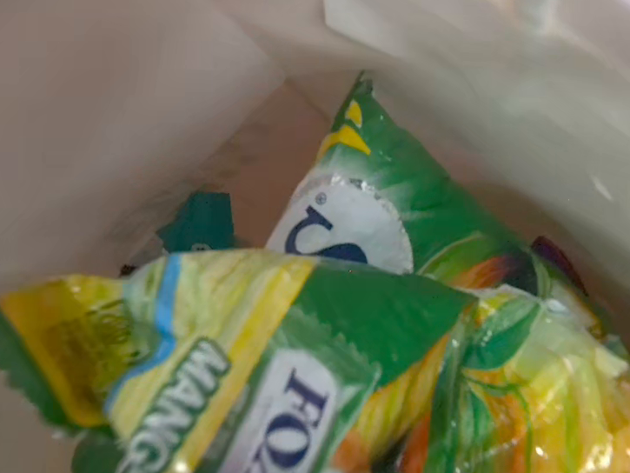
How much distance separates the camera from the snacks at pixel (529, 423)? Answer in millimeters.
Roughly 104mm
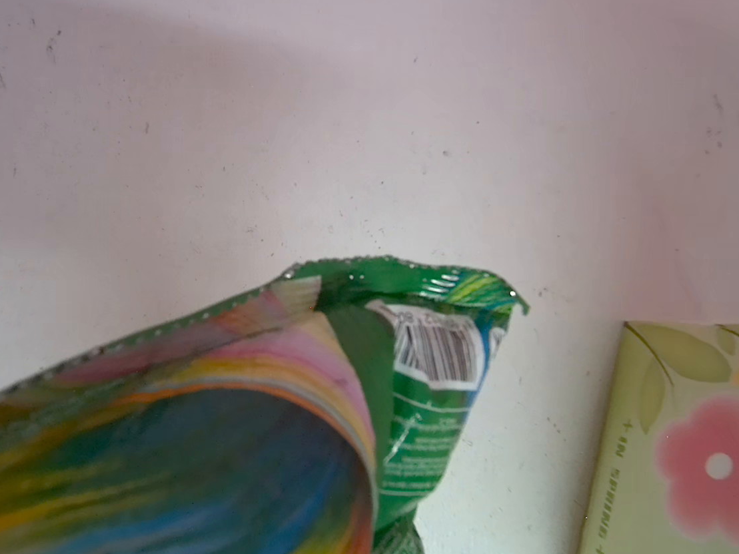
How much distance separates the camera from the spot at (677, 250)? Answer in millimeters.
Roughly 374mm
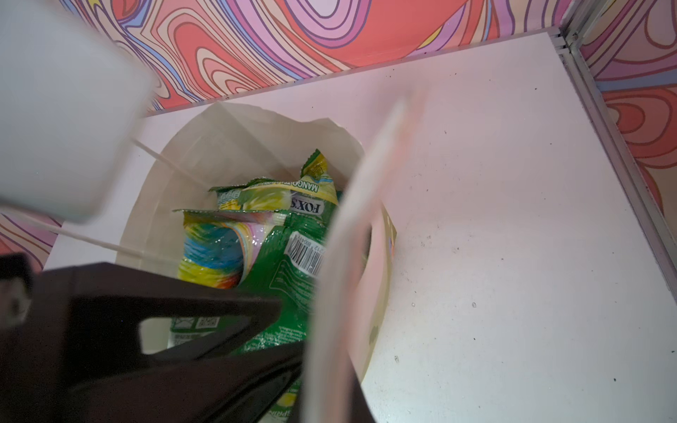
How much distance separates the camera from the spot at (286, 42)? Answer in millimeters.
Roughly 519mm
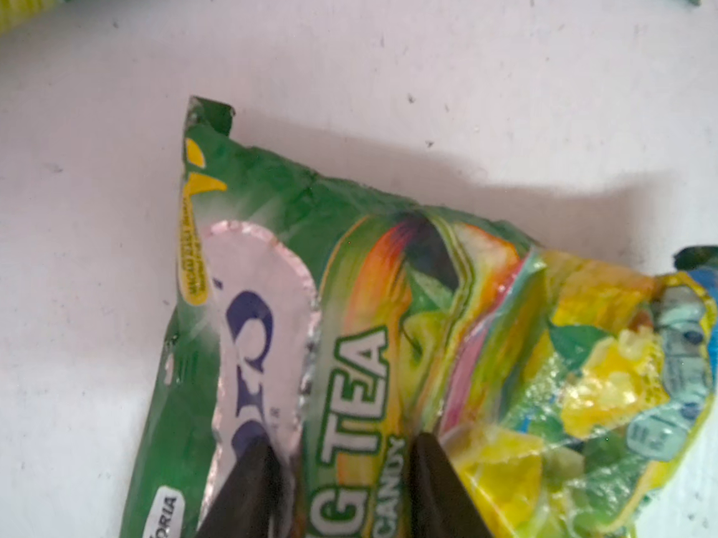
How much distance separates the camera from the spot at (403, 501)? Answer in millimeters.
Roughly 78mm
